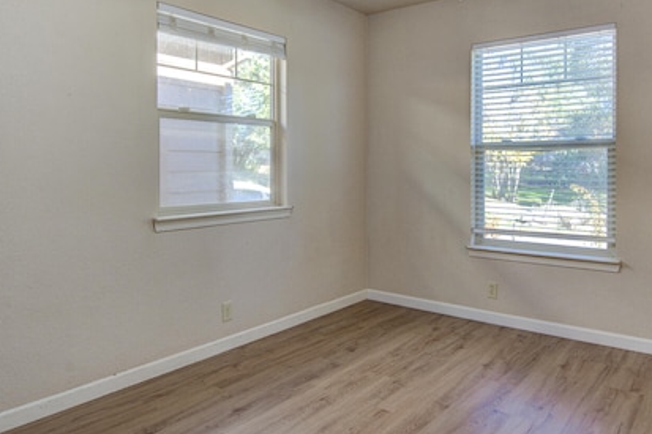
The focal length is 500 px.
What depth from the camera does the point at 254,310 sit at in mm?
3626

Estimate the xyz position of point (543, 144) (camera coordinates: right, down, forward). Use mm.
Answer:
(1578, -525, 3452)

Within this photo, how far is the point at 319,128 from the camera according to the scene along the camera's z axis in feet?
13.2

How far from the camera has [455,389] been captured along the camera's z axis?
2802mm

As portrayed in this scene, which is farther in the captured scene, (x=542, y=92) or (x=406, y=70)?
(x=406, y=70)

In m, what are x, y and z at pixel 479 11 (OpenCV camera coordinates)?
(1.20, -1.60, 3.68)

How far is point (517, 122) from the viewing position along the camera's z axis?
359 cm

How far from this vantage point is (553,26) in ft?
10.8

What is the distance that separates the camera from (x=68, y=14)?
2.56m

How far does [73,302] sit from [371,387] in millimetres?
1622

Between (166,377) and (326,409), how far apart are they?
1015mm

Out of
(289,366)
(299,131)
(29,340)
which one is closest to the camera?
(29,340)

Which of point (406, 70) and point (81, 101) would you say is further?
point (406, 70)

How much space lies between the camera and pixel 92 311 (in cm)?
277

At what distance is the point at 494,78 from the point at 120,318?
3017 mm

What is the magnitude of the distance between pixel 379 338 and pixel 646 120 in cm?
231

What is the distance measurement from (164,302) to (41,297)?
668mm

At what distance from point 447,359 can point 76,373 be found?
2095 mm

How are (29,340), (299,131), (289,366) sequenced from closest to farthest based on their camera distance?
(29,340) < (289,366) < (299,131)

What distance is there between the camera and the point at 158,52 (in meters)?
2.97

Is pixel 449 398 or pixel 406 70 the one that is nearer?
pixel 449 398

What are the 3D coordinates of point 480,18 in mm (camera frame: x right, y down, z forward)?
(1210, -1553, 3680)

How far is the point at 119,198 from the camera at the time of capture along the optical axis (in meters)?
2.83
